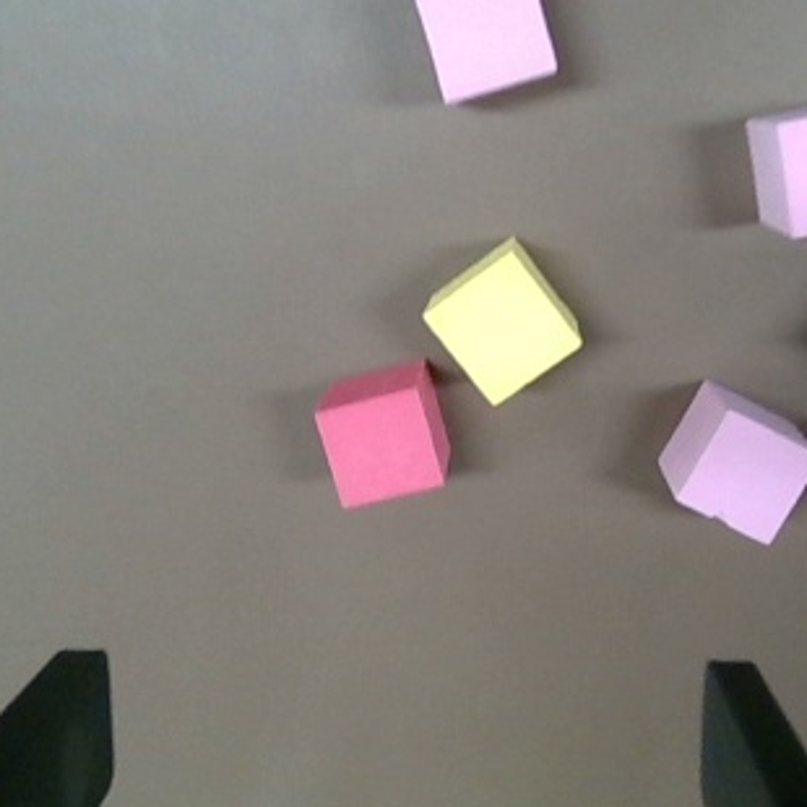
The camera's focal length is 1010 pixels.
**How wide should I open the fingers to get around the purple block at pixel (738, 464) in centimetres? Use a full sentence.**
Width-wise, the purple block at pixel (738, 464) comes in at 7.9 centimeters.

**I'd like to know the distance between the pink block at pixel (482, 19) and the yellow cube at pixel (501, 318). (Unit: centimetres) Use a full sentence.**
From the pink block at pixel (482, 19) to the yellow cube at pixel (501, 318) it is 15.4 centimeters.

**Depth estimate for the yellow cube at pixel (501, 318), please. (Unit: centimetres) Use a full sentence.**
The camera sees the yellow cube at pixel (501, 318) at a depth of 54.2 centimeters.

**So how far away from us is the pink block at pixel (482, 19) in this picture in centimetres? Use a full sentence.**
Looking through the camera, the pink block at pixel (482, 19) is about 50.6 centimeters away.

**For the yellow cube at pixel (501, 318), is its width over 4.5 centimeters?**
yes

